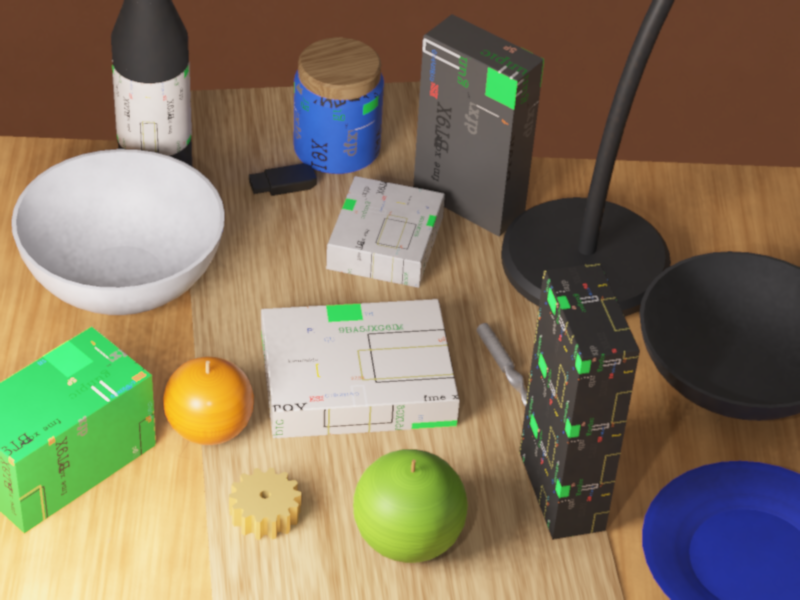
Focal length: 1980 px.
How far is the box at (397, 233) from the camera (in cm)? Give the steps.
Real span ≈ 7.8 cm
Edge pixels: (337, 221), (434, 241)
Span in pixels = √((434 - 337)² + (241 - 221)²) = 99 px
Distance from the camera = focal length × real span / span in pixels = 1980 × 7.8 / 99 = 156.0 cm
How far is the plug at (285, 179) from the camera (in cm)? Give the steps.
Real span ≈ 5.4 cm
Edge pixels: (250, 185), (314, 175)
Span in pixels = √((314 - 250)² + (185 - 175)²) = 65 px
Distance from the camera = focal length × real span / span in pixels = 1980 × 5.4 / 65 = 164.5 cm
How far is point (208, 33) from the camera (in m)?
3.092
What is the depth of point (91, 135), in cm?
290.2
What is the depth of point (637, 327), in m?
1.535
